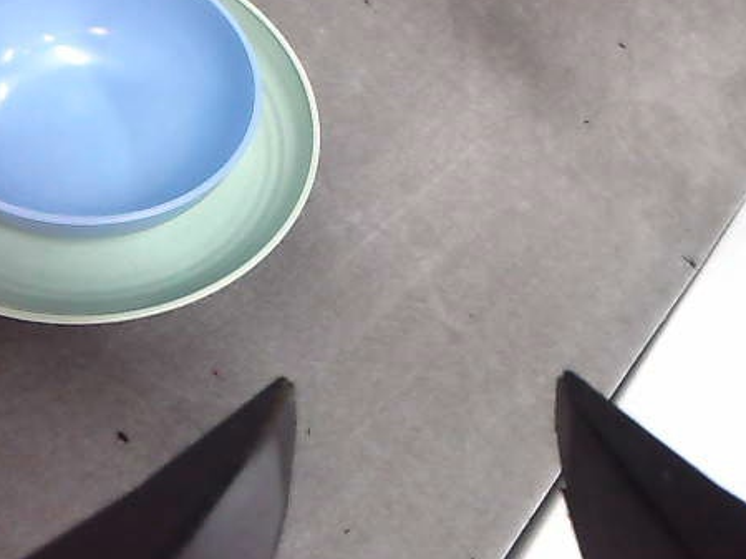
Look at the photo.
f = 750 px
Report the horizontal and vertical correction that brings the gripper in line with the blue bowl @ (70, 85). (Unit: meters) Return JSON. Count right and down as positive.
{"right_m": -0.159, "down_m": -0.008}
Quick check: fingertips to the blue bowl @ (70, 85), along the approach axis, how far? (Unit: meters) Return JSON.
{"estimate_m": 0.227}
